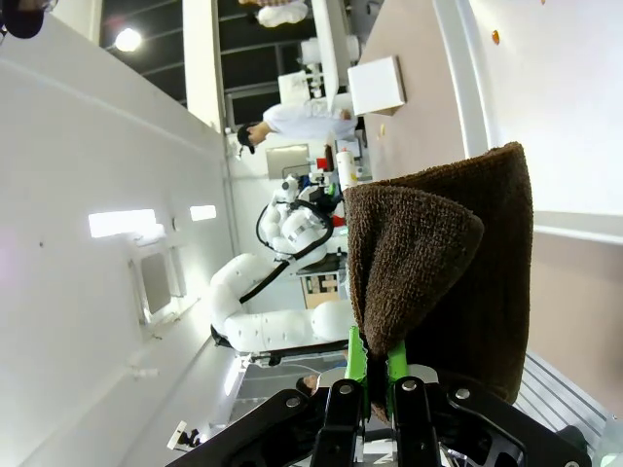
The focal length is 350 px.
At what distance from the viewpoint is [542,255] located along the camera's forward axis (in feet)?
0.961

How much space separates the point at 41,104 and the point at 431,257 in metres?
2.474

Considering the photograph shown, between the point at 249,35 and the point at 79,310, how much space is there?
616.5cm

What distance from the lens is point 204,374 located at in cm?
391.2

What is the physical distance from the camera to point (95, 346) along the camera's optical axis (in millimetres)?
2057

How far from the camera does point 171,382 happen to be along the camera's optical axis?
10.029 ft

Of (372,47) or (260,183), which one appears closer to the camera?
(372,47)

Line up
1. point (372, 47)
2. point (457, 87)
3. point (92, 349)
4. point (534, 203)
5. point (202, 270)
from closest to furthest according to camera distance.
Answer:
point (534, 203) < point (457, 87) < point (372, 47) < point (92, 349) < point (202, 270)

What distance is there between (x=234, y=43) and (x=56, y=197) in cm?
559.3

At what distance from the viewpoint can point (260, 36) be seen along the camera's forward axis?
6141mm

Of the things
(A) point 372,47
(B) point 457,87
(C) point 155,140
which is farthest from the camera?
(C) point 155,140

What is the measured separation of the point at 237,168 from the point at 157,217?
3.201 meters

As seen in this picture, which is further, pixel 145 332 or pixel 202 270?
pixel 202 270

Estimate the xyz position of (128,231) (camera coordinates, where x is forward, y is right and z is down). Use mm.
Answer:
(2766, -1509, -113)

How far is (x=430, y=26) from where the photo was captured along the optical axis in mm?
446

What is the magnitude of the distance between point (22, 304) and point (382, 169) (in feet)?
6.188

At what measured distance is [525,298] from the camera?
0.137 meters

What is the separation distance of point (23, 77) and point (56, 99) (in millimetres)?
374

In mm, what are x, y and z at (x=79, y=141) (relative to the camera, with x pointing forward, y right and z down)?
(2114, -1630, -738)

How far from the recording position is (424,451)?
7.1 cm

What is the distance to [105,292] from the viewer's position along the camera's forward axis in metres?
2.296

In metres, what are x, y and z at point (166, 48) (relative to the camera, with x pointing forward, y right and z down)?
(5.707, -2.663, -3.746)
